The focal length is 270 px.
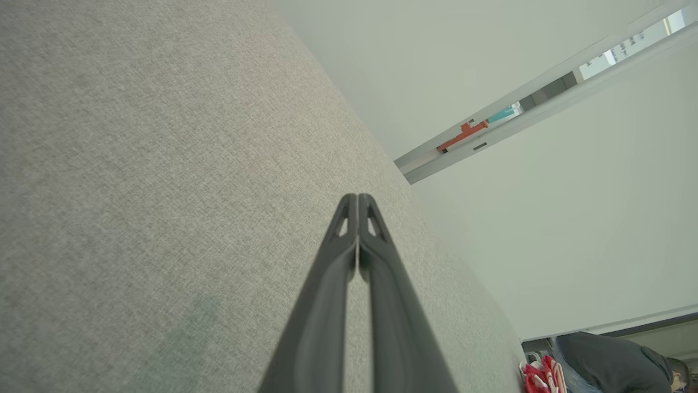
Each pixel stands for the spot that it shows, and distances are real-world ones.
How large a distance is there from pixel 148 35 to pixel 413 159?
2.250 feet

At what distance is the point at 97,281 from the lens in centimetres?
11.6

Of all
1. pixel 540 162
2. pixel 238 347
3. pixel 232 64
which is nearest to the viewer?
pixel 238 347

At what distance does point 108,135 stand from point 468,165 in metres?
0.77

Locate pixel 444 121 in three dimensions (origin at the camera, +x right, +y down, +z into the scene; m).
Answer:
(0.251, -0.171, 0.706)

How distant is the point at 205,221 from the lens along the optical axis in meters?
0.16

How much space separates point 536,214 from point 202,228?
2.954 ft

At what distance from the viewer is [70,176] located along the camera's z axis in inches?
4.81

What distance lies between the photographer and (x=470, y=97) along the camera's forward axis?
2.160 feet

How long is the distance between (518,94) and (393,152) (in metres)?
0.34

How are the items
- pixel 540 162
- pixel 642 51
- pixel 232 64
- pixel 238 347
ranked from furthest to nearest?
pixel 540 162 → pixel 642 51 → pixel 232 64 → pixel 238 347

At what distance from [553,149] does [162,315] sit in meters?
0.84

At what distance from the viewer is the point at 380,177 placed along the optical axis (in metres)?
0.38

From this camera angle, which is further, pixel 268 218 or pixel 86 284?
pixel 268 218

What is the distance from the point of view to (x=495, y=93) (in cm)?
64.0

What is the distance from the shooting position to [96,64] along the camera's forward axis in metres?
0.15

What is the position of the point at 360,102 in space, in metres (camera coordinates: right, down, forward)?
(0.029, -0.228, 0.727)

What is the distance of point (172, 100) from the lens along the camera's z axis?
178 millimetres

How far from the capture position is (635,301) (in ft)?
2.91

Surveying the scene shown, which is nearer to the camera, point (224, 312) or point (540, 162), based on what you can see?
point (224, 312)

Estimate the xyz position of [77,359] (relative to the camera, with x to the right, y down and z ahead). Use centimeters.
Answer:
(-11.5, 7.3, 10.2)

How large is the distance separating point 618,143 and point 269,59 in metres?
0.82
